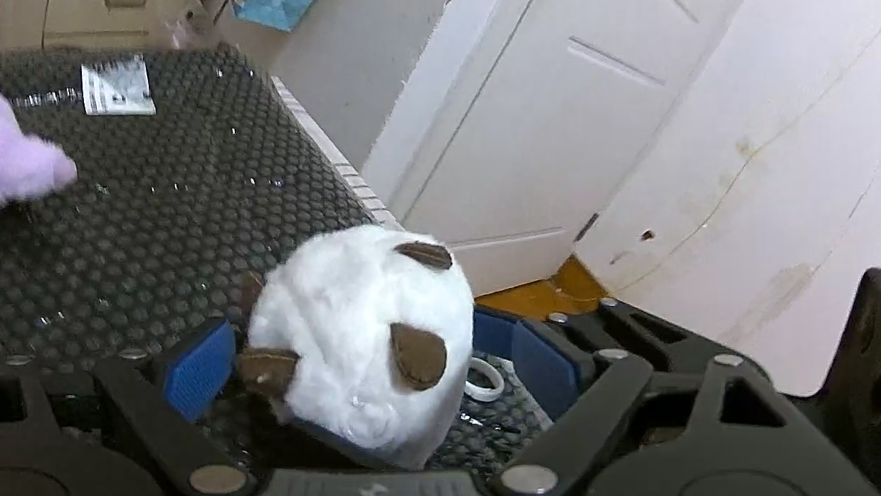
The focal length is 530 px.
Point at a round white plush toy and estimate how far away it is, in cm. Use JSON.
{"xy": [363, 325], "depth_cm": 14.1}
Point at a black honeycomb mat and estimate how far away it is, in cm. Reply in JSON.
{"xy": [114, 260], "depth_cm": 19.1}
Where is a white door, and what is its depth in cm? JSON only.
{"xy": [575, 45], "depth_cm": 83.7}
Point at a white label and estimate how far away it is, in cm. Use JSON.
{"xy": [117, 89], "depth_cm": 26.8}
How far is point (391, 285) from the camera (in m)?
0.148
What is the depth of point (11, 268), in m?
0.164
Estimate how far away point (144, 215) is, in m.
0.216
